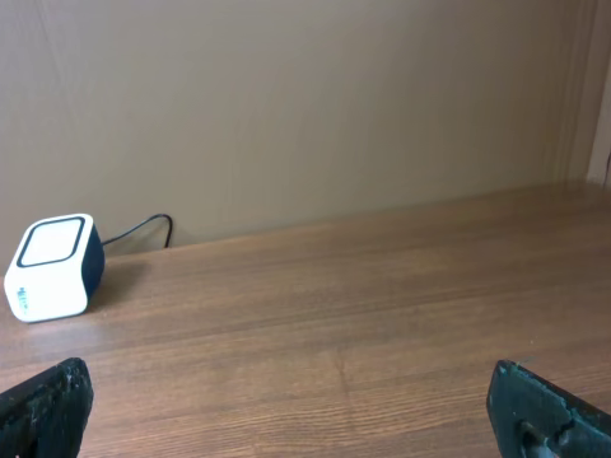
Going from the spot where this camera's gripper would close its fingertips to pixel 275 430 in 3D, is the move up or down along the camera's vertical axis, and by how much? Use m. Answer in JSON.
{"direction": "down", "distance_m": 0.117}

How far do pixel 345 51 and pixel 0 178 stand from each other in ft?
1.70

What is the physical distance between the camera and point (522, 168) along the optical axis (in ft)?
2.20

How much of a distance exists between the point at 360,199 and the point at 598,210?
32.7cm

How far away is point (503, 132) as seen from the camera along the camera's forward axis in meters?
0.64

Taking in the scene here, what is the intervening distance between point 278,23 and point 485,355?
46.3cm

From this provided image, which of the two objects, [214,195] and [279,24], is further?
[214,195]

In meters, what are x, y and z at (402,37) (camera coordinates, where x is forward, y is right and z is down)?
(0.569, 0.133, -0.263)

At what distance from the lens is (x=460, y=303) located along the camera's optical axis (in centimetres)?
42.6

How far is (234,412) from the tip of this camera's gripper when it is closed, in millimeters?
265

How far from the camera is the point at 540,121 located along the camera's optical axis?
0.64 meters

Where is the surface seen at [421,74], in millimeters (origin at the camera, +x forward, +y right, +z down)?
(591, 165, -220)

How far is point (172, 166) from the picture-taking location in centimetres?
59.4

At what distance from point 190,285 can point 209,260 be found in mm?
64

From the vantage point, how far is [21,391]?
0.237 feet

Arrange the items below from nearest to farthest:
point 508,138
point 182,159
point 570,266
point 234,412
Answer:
1. point 234,412
2. point 570,266
3. point 182,159
4. point 508,138

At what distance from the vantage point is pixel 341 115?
59.8 centimetres

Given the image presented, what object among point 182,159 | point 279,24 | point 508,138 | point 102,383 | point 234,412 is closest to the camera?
point 234,412

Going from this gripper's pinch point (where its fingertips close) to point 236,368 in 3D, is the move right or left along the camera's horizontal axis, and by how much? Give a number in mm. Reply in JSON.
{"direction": "left", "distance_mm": 60}

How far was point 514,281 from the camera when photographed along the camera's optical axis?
451 mm

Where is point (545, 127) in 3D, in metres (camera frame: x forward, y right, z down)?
(0.647, 0.370, -0.156)

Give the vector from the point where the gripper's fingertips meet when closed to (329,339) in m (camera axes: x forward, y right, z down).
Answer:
(0.302, 0.026, 0.071)

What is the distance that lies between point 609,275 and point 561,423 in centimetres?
46.2

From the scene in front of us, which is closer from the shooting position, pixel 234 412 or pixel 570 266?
pixel 234 412

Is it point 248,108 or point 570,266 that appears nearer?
point 570,266

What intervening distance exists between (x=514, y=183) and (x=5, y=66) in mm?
758

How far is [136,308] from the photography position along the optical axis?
484 mm
